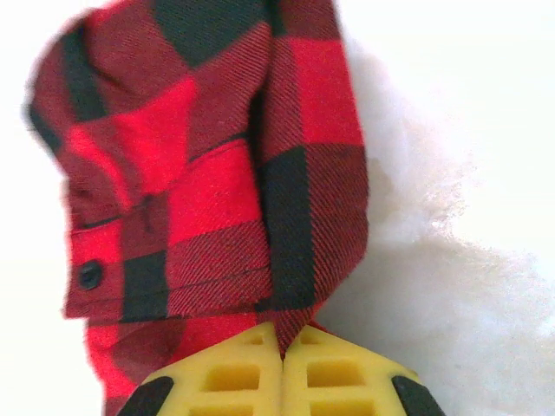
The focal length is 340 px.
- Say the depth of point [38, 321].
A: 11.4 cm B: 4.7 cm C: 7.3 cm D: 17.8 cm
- D: 17.8 cm
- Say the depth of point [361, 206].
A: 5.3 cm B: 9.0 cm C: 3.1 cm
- B: 9.0 cm
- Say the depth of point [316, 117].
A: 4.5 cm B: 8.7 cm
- B: 8.7 cm
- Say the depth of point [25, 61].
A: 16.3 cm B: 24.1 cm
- A: 16.3 cm
